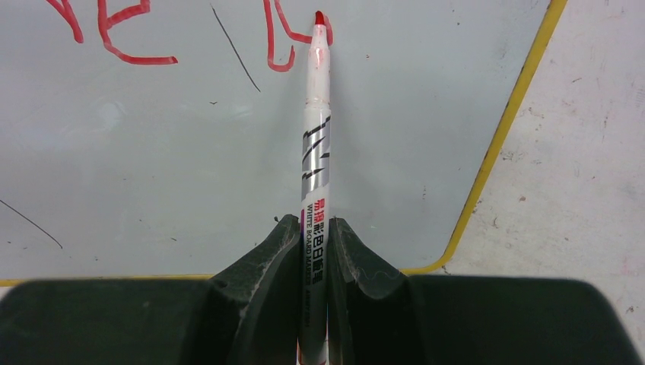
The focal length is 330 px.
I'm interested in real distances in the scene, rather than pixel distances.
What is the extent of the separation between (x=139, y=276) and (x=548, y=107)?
12.95 inches

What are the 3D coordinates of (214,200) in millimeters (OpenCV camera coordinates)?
(-56, 10, 176)

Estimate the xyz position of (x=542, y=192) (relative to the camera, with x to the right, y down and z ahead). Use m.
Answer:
(0.171, 0.008, 0.251)

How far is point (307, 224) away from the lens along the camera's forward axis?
4.57 inches

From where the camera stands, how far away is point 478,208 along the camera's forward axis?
0.814 ft

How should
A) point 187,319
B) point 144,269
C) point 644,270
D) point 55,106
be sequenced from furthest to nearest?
point 644,270
point 144,269
point 55,106
point 187,319

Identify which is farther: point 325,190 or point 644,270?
point 644,270

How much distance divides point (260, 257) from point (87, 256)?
0.532ft

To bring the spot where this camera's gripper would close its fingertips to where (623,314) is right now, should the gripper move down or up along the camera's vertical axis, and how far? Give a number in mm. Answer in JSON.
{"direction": "down", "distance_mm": 77}

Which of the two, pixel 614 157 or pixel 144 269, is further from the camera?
pixel 614 157

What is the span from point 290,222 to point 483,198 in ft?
0.60

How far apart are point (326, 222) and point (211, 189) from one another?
81 millimetres

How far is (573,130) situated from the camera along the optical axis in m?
0.26

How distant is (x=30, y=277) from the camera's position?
0.20 m

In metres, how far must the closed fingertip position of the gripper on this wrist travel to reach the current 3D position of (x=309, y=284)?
0.04

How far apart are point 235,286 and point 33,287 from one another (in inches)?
1.64

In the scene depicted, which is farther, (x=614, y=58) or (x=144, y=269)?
(x=614, y=58)

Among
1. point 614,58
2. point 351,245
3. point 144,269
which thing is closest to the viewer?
point 351,245

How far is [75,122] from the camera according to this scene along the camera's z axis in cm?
14.5

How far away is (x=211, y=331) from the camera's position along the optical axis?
3.4 centimetres

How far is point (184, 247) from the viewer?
0.20 metres

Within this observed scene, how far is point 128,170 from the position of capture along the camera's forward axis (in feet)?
0.53

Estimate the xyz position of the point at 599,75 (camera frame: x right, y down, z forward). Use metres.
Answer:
(0.233, -0.089, 0.271)

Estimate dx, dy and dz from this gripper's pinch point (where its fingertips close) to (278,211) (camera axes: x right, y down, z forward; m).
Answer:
(-0.020, -0.003, 0.031)

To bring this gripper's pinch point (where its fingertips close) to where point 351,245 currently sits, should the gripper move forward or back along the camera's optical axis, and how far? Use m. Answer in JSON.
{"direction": "back", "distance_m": 0.047}

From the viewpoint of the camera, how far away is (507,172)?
0.26 metres

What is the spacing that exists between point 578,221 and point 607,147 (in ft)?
0.22
